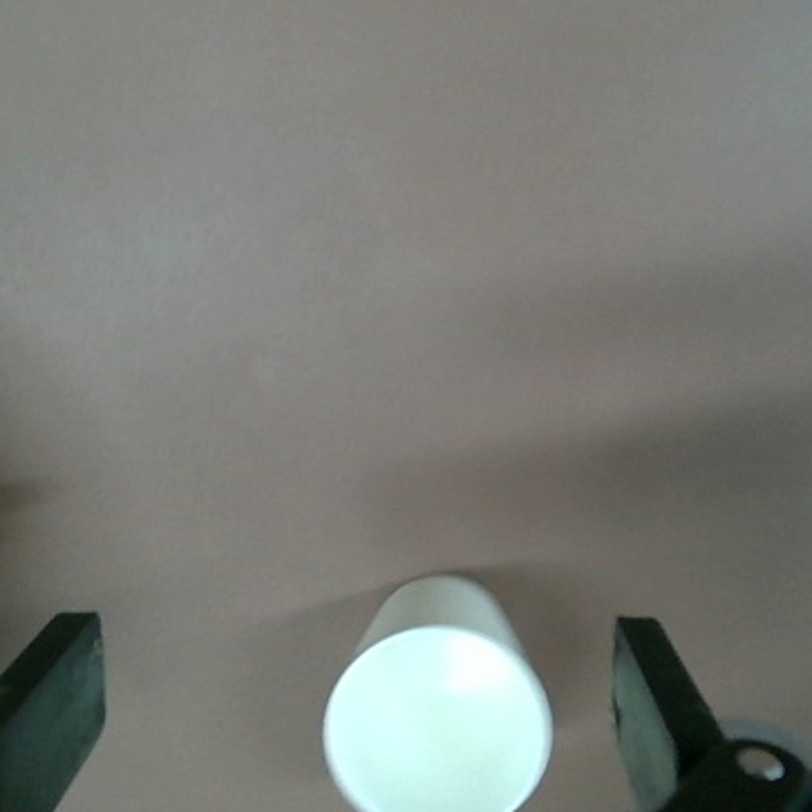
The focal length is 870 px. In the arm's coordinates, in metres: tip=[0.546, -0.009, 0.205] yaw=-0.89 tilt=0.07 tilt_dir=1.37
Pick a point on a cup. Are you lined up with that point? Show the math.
Cup: at (437, 734)
Going straight down, the gripper lands at: (410, 462)
Offset right in the picture ≈ 0.012 m
Offset up in the picture ≈ -0.079 m
Picture right, in the arm's axes = (cos(yaw), sin(yaw)) = (cos(-0.89), sin(-0.89)) = (0.629, -0.777)
Picture up, in the arm's axes = (-sin(yaw), cos(yaw)) = (0.777, 0.629)
Move = offset right × picture right + offset up × picture up = 0.012 × (0.629, -0.777) + (-0.079) × (0.777, 0.629) = (-0.054, -0.059) m
Goal = tip + move = (0.546, -0.009) + (-0.054, -0.059) = (0.492, -0.068) m
Distance to move = √((-0.054)² + (-0.059)²) = 0.080 m
Lined up (within 0.02 m)? 0.080 ≥ 0.02, so no
